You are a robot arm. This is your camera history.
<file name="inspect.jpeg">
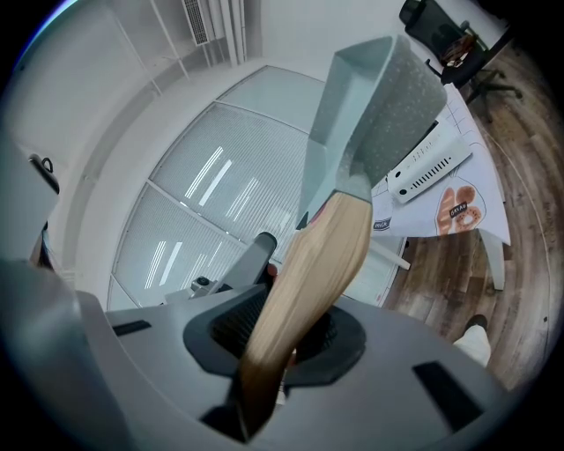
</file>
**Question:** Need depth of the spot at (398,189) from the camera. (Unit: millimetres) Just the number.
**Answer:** 313

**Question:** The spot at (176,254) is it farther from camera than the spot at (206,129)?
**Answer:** No

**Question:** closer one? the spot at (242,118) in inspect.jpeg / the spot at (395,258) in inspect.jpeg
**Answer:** spot at (395,258) in inspect.jpeg

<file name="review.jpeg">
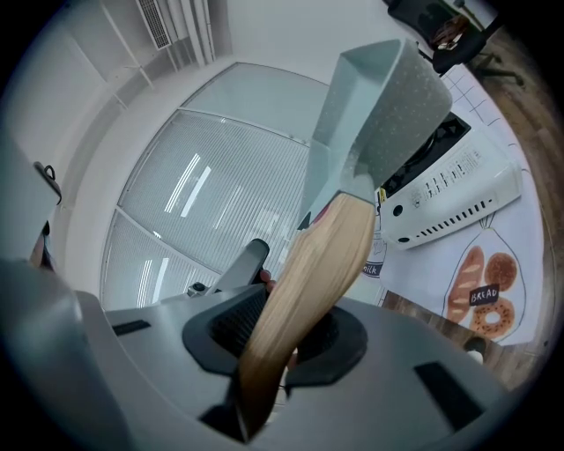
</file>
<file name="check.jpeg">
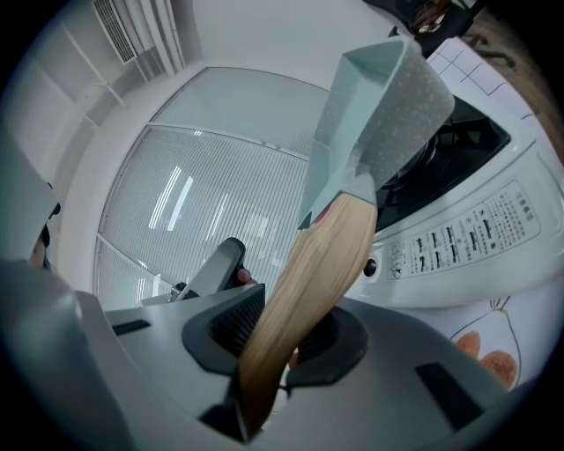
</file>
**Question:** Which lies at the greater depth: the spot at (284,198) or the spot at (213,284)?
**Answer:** spot at (284,198)

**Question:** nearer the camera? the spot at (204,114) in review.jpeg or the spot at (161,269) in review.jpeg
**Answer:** spot at (161,269) in review.jpeg

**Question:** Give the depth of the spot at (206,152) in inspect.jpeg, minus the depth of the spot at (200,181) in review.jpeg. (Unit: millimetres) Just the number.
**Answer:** 173

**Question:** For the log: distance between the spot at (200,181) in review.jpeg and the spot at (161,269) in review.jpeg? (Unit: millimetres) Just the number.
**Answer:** 688

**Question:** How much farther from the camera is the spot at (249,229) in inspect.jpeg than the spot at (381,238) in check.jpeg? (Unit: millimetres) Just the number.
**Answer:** 773

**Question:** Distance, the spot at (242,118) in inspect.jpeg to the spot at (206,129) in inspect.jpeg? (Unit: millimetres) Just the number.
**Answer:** 371

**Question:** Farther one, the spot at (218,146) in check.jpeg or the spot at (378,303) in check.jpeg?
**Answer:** spot at (218,146) in check.jpeg

